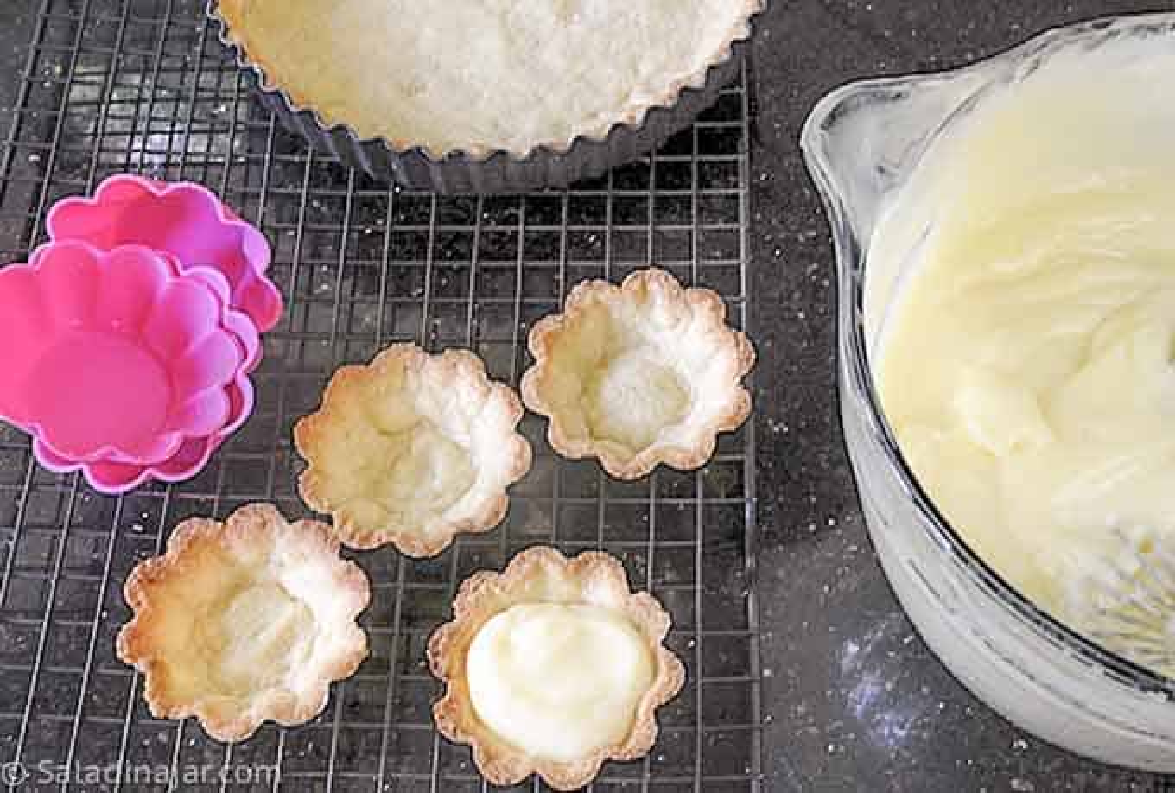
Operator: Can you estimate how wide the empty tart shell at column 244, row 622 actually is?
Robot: Maybe 7.3 cm.
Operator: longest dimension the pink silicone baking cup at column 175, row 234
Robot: Around 7.3 cm, longest side.
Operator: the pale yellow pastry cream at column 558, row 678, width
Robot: Somewhere near 5.2 cm.
